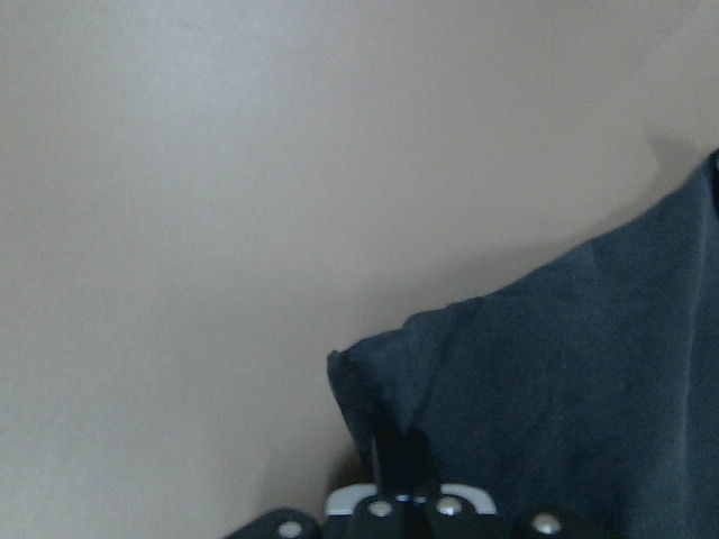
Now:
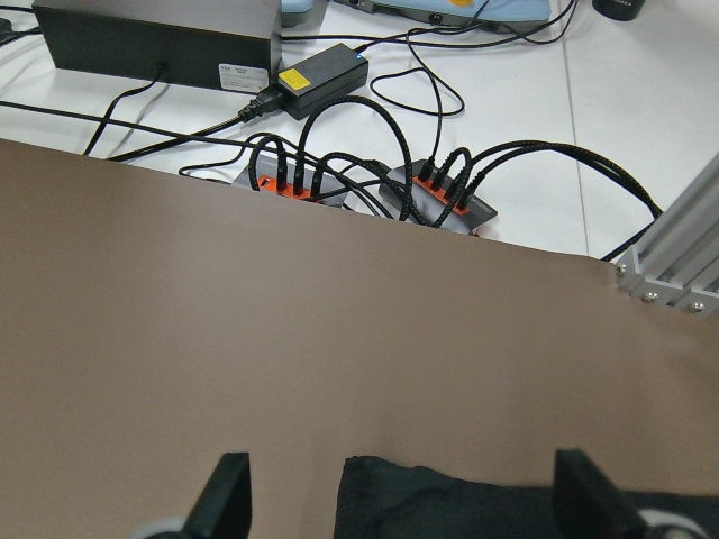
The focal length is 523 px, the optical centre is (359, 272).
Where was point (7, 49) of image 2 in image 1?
out of view
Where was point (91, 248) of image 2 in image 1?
out of view
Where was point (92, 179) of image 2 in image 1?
out of view
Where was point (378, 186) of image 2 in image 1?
out of view
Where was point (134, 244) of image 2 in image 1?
out of view
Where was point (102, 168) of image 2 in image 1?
out of view
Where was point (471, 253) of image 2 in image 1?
out of view
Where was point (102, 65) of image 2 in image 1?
out of view
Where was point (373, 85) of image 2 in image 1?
out of view
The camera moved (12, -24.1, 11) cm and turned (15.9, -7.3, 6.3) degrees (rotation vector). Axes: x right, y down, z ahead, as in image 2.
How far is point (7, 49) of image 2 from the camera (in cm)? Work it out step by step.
In image 1: out of view, so can't triangulate
Estimated depth ≈ 52.7 cm
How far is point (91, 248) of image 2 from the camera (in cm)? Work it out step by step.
In image 1: out of view, so can't triangulate
Estimated depth ≈ 33.7 cm
